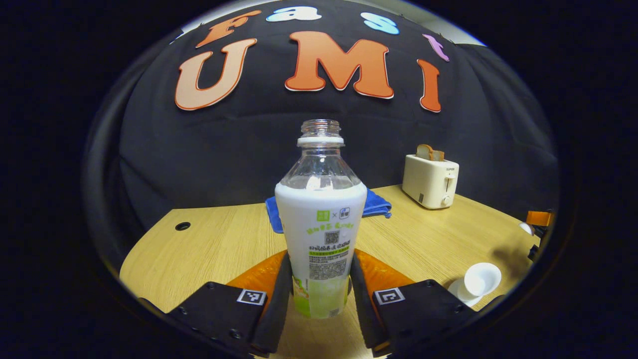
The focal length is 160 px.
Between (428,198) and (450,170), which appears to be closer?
(450,170)

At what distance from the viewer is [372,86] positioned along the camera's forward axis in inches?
15.35

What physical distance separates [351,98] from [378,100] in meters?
0.094

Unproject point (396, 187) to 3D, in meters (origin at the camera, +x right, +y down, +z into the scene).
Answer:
(0.304, 0.025, 0.573)

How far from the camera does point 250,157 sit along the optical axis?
430 millimetres

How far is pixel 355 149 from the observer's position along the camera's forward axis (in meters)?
0.487

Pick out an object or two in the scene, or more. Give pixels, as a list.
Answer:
- water bottle [321,220]
- open white teacup [481,279]

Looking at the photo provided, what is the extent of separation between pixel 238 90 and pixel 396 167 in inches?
23.90

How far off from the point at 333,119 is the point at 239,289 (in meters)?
0.469

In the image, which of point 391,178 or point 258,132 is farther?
point 391,178

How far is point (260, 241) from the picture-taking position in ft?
0.967

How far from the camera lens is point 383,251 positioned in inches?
9.76

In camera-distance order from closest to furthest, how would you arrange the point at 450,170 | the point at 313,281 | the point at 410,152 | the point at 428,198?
the point at 313,281 < the point at 450,170 < the point at 428,198 < the point at 410,152

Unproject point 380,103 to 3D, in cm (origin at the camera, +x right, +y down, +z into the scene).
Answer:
(19.5, -28.2, 42.3)

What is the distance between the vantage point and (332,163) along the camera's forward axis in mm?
84

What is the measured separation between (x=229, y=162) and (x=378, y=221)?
44.9 centimetres

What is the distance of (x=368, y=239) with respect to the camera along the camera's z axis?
29.0 centimetres

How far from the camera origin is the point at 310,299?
96 mm
